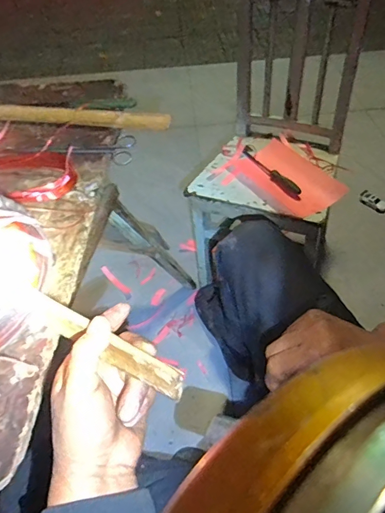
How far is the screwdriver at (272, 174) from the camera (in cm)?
102.3
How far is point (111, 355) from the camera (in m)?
0.376
